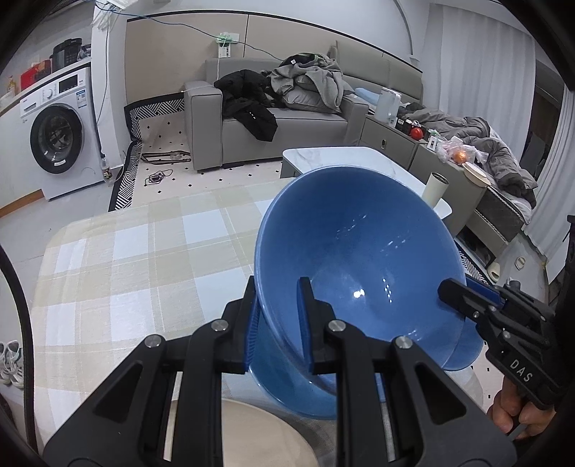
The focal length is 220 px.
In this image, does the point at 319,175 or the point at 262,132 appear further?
the point at 262,132

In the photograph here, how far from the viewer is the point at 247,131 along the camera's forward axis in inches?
66.45

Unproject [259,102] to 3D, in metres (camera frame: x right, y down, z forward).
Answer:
(-0.170, -1.109, 1.721)

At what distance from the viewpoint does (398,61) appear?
2476mm

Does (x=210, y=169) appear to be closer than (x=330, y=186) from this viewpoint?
No

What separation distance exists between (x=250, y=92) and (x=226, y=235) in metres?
1.603

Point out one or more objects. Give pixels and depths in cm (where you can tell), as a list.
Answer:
- pale round plate (258,431)
- grey sofa (287,122): 178.1 cm
- checked cloth (143,252): 44.3 cm
- washing machine (57,136)

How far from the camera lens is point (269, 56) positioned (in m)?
2.028

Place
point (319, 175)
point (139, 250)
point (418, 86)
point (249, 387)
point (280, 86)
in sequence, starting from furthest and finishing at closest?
point (418, 86), point (280, 86), point (139, 250), point (249, 387), point (319, 175)

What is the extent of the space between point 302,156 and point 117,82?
188.7cm

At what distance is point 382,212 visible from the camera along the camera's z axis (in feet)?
0.749

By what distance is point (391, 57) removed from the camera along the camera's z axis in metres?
2.393

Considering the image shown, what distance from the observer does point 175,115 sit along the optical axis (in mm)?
2174

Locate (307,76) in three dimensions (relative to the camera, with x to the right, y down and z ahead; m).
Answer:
(0.283, -1.529, 1.829)

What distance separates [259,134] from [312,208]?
1695 millimetres

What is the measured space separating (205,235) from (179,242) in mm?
65

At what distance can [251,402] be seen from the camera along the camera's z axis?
10.21 inches

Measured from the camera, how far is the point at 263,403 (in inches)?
10.27
